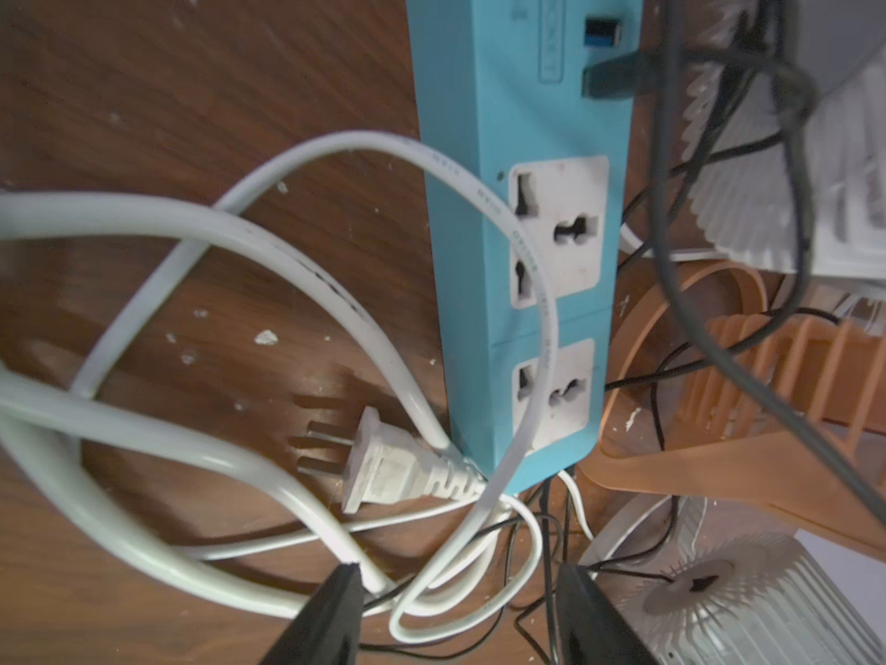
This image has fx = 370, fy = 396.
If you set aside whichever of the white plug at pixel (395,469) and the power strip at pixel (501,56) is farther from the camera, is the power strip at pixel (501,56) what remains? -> yes
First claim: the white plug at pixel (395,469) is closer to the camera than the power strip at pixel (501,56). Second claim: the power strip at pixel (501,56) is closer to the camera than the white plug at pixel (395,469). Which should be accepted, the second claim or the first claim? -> the second claim
